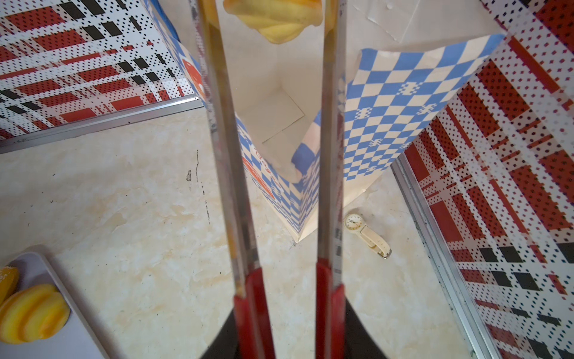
<question>Check if the spot at pixel [209, 263] is closer to camera than the paper bag at [388, 103].</question>
<answer>No</answer>
<question>Find the distance between the spot at pixel [480, 295] and the paper bag at [388, 103]. Reply in plain English.</question>
<answer>Around 38.4 centimeters.</answer>
<question>Find the depth of the spot at pixel [73, 316]. Reply in plain English.</question>
<answer>Approximately 31.0 centimeters.</answer>
<question>camera to the spot at pixel [299, 250] distance pls
Reply in plain English.</question>
<answer>Somewhere near 33.1 centimeters.</answer>
